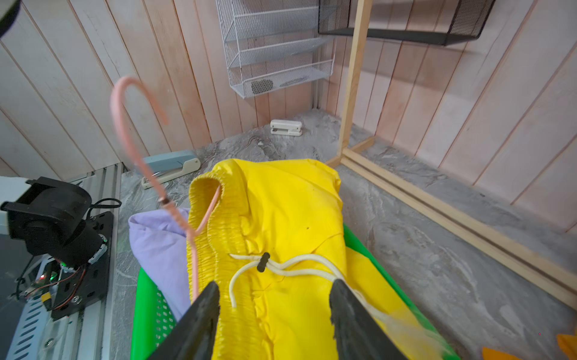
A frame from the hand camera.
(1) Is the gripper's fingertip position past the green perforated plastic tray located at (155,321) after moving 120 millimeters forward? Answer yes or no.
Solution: yes
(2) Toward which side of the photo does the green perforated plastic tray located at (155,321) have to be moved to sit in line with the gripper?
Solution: right
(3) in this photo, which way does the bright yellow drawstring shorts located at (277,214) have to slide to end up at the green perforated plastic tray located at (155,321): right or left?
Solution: left
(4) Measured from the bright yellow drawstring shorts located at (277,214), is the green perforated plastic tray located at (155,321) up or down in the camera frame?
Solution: down
